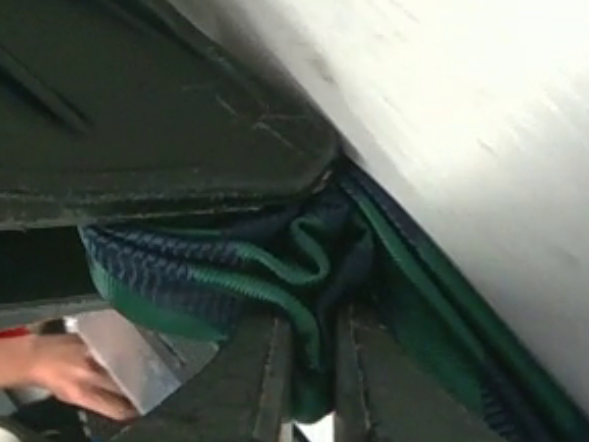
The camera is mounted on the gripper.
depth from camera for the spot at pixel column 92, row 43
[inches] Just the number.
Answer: 5.3
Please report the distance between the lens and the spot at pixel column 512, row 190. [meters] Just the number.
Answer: 0.105
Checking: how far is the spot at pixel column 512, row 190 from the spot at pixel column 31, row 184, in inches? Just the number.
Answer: 2.5
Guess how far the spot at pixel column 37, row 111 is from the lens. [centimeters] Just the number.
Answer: 12.7
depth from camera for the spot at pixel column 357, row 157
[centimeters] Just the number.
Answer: 13.4
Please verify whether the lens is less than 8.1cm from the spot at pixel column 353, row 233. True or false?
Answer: false
